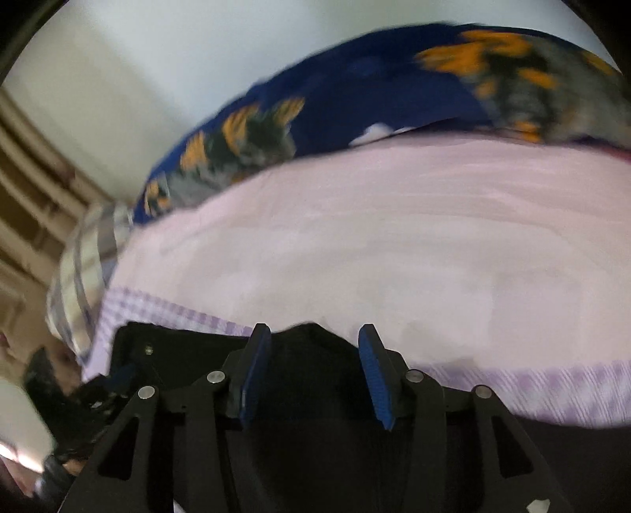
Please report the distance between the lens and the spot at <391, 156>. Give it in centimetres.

About 22.3 centimetres.

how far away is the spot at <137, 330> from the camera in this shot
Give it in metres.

About 0.229 metres.

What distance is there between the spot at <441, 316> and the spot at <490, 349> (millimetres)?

About 40 millimetres.

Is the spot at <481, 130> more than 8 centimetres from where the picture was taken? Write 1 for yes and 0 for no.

1

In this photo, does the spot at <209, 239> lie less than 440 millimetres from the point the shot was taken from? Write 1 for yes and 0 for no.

1

